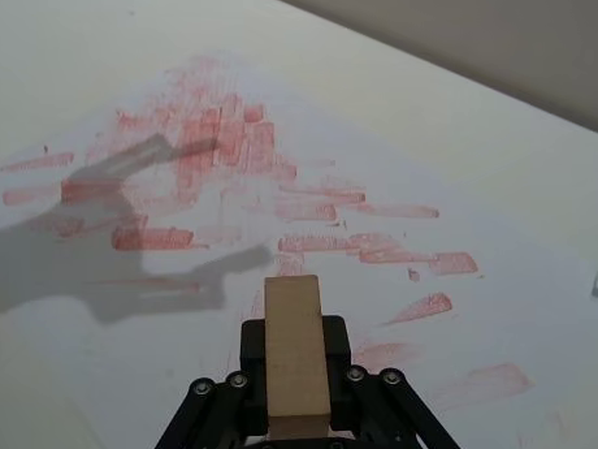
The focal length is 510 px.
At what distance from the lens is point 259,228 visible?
26.7cm

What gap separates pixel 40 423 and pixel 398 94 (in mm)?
275

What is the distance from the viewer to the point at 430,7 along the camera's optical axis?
353 millimetres

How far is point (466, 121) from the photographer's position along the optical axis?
0.325 meters

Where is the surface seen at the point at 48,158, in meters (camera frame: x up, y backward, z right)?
(0.039, -0.293, -0.147)

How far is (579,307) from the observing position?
245 mm

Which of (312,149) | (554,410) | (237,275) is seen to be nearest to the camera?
(554,410)

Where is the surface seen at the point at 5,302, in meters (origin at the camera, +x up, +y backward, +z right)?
(-0.037, -0.234, -0.137)

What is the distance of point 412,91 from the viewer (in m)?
0.343

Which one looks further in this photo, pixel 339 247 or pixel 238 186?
pixel 238 186

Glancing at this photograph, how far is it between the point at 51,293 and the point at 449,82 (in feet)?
0.912

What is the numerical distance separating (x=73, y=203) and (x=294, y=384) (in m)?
0.185

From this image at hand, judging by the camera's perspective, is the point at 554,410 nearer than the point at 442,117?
Yes

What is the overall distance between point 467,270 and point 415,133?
10.0cm

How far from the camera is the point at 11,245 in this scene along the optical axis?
25.4cm

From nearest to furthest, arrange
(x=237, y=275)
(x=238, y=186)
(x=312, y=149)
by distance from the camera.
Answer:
1. (x=237, y=275)
2. (x=238, y=186)
3. (x=312, y=149)

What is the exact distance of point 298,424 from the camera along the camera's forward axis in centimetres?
14.0

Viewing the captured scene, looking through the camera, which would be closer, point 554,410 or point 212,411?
point 212,411

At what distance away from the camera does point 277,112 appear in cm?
32.7

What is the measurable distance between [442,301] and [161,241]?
0.462 feet

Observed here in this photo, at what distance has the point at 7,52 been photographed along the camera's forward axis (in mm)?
357

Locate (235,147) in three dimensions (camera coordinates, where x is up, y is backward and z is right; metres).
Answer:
(0.046, -0.305, -0.038)

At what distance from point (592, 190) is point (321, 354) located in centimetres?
21.9
